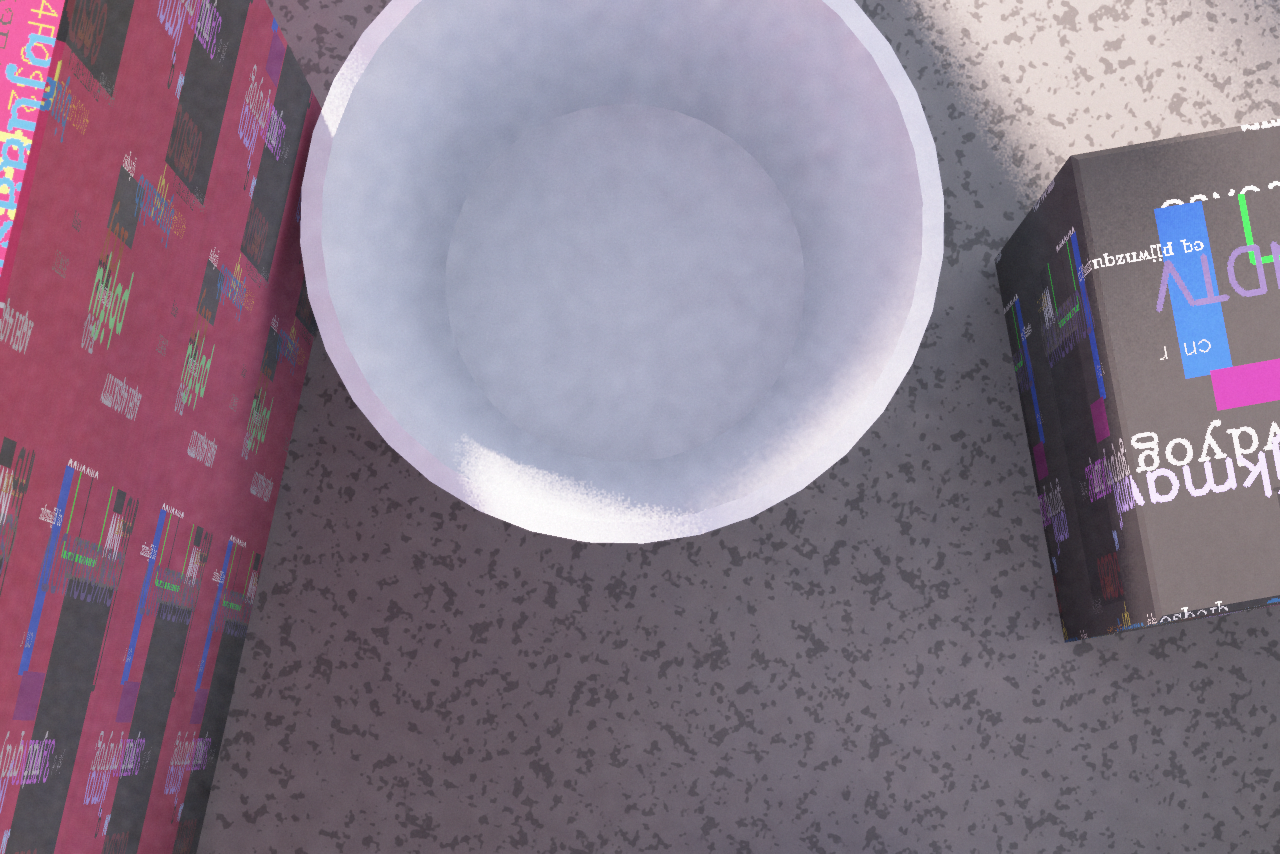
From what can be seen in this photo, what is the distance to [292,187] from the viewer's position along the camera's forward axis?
1.933ft

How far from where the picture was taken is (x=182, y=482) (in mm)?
538

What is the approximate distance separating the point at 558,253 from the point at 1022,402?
78mm

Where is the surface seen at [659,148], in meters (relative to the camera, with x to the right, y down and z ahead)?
(0.003, -0.045, 0.665)

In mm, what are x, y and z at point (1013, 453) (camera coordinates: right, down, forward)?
(60, 4, 665)

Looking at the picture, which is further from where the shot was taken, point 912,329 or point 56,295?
point 912,329

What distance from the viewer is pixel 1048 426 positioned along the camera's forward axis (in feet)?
2.069

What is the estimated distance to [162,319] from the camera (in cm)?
48.6

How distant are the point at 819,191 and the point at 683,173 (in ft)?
0.100

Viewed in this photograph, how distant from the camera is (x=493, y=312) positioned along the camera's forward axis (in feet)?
2.176

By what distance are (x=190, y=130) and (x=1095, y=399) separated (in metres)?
0.149

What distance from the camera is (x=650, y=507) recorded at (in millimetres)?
597

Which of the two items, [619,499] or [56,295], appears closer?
[56,295]

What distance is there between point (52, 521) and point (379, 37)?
165mm

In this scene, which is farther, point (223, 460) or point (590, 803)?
point (590, 803)

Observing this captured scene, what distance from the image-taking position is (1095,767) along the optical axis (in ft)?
2.171

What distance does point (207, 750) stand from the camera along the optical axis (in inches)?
25.27
